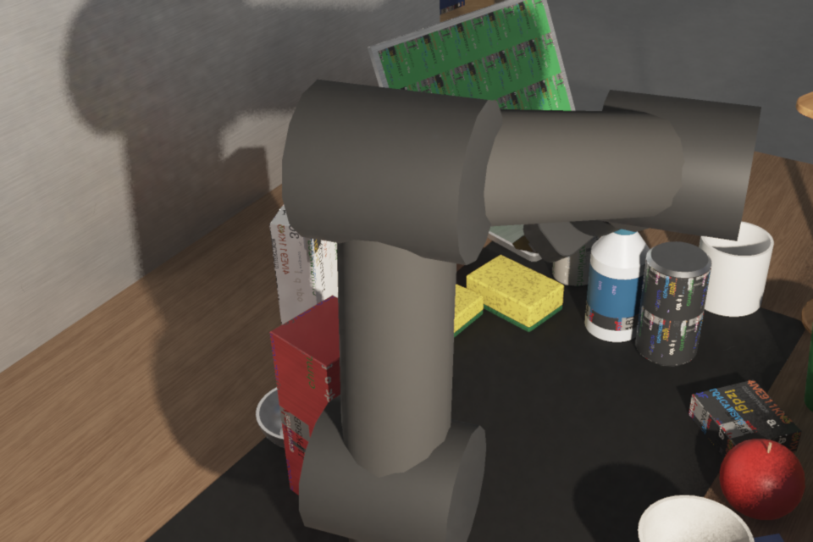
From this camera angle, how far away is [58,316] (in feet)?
3.76

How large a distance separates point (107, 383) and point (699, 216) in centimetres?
66.4

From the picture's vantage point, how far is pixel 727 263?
1.11 metres

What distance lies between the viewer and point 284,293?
39.90 inches

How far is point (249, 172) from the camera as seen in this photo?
136.9cm

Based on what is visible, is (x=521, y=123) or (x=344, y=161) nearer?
(x=344, y=161)

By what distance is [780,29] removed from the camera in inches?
171.30

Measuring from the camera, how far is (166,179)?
1234 mm

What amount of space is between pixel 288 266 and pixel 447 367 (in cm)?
36.9

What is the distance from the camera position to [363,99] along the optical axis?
1.916 feet

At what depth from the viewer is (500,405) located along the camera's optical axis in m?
1.03

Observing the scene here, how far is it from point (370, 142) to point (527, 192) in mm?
115

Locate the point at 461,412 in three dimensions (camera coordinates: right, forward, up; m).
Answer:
(0.057, 1.023, -0.144)

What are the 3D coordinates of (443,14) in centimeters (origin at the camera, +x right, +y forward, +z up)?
(10.5, 286.1, 73.4)

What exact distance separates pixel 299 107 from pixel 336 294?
50.1cm

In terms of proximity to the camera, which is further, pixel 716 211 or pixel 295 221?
pixel 716 211

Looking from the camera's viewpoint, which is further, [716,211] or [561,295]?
[561,295]
